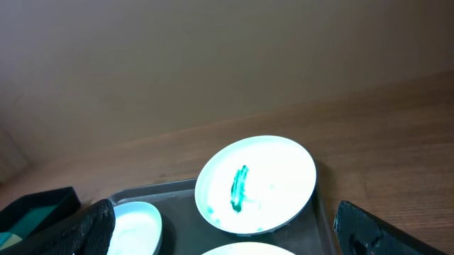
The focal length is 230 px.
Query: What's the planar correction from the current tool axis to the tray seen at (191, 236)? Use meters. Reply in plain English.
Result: The alignment correction needed for the tray seen at (191, 236) in the tool frame is 0.048 meters left and 0.206 meters down.
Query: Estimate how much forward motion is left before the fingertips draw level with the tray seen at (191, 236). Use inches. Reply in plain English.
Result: Only counting the approach direction, the tray seen at (191, 236) is forward of the fingertip plane by 6.2 inches.
